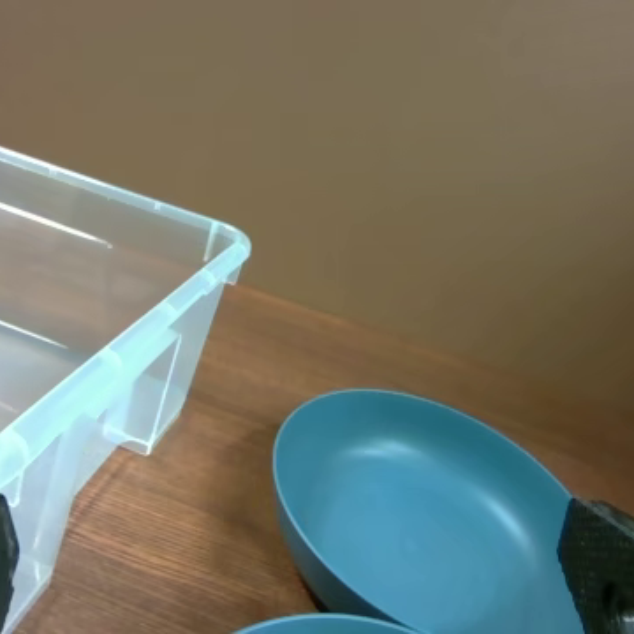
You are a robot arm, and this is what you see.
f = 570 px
claw tip to the blue bowl at (423, 508) distance: 31 centimetres.
